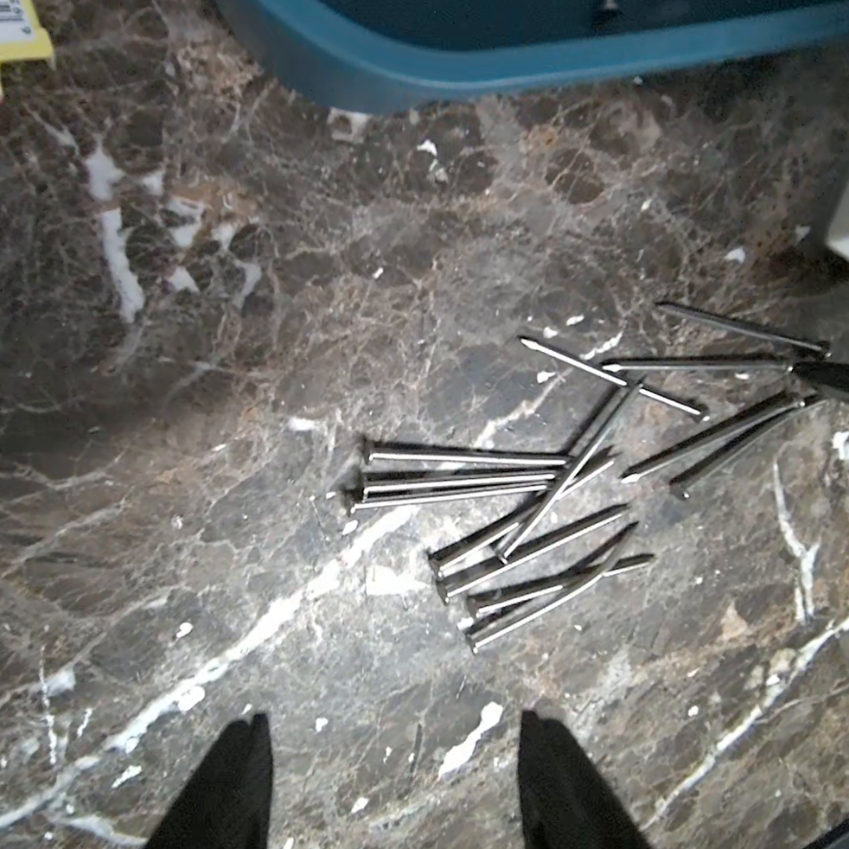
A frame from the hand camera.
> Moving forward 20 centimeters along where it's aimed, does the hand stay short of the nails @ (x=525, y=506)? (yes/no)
no
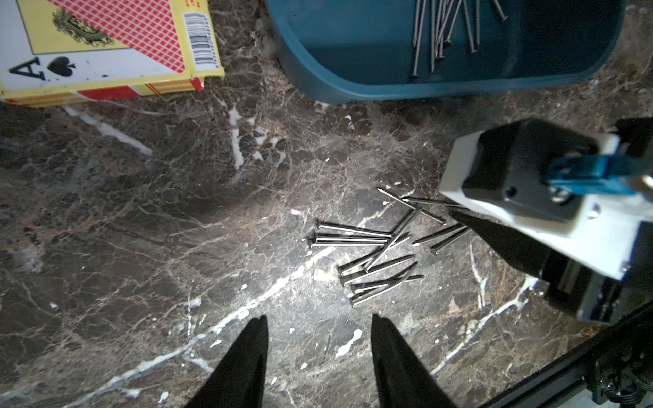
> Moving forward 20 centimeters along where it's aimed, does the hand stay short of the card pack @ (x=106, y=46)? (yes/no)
no
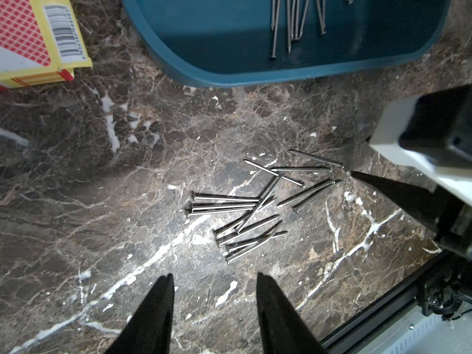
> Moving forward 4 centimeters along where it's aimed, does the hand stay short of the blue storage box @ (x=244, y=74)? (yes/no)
yes
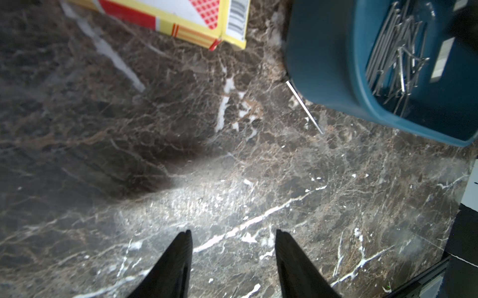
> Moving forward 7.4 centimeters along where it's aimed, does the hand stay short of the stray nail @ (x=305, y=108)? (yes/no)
yes
